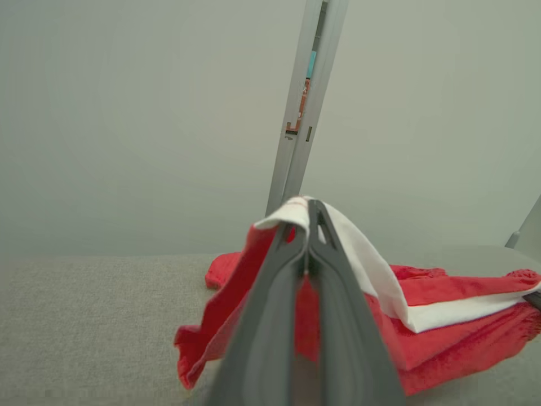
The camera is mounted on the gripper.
Q: What is the depth value of pixel (439,347)? Report lengths in mm.
A: approx. 183 mm
Q: Range to pixel (124,264)? Report lengths in mm.
A: approx. 342 mm
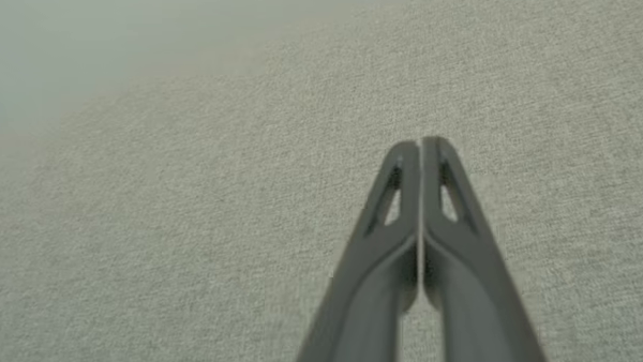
Q: What is the depth value of pixel (615,88)? Report lengths in mm.
A: approx. 235 mm
Q: Range to pixel (468,0)? Report lengths in mm.
A: approx. 358 mm
